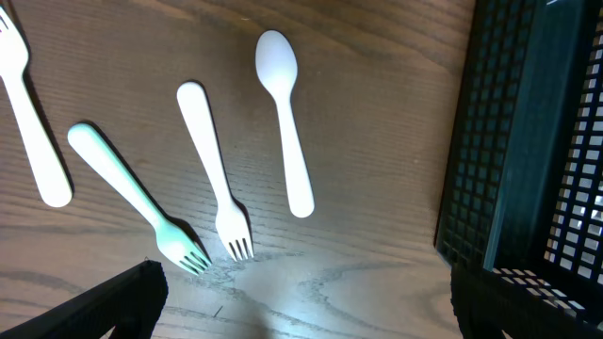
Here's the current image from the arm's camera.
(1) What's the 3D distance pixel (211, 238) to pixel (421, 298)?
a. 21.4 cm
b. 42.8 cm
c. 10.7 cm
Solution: a
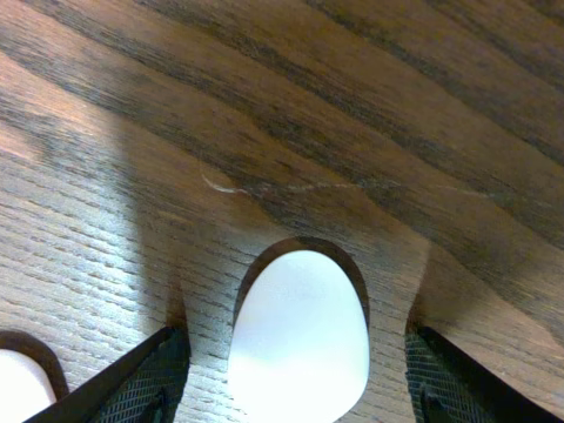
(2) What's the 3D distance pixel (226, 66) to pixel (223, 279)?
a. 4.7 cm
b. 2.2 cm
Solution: a
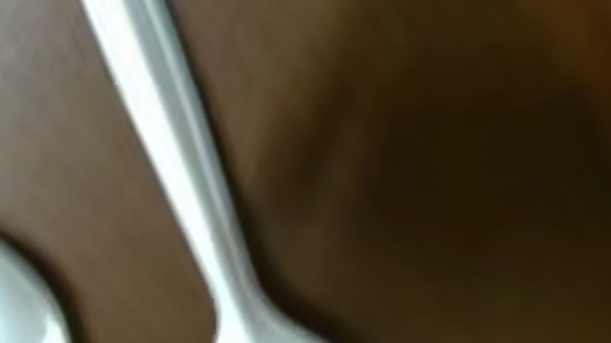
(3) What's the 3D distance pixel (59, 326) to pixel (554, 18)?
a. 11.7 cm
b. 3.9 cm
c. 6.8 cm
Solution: a
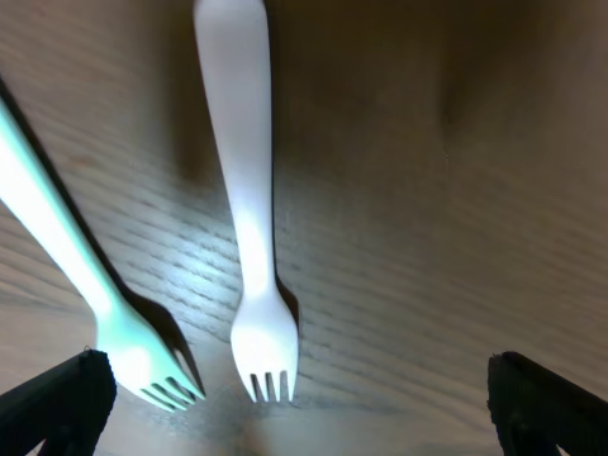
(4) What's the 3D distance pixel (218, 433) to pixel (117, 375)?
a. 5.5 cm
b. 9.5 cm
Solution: a
